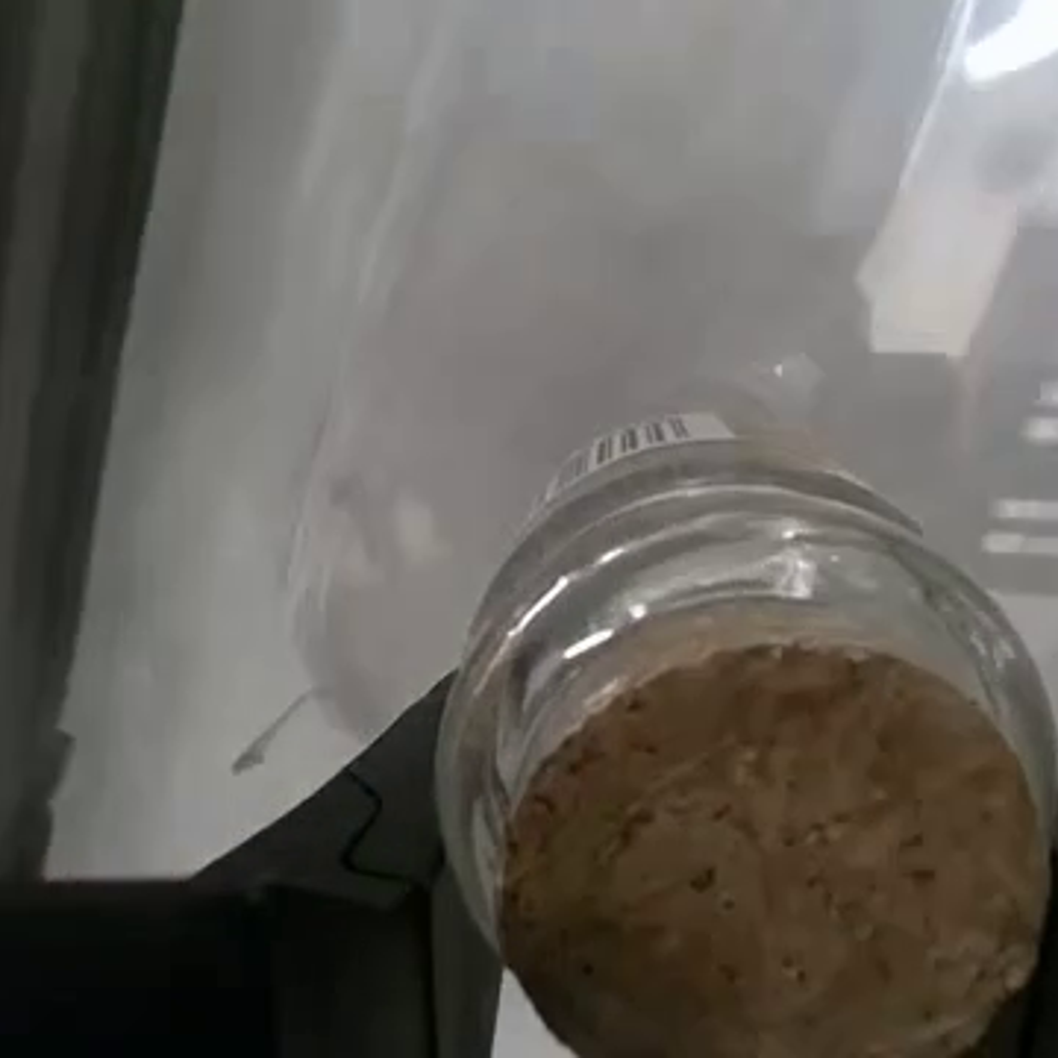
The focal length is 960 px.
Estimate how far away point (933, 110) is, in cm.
12.0
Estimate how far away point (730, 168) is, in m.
0.125
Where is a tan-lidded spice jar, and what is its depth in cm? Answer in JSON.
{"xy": [747, 745], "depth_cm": 5.9}
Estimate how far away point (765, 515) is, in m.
0.074
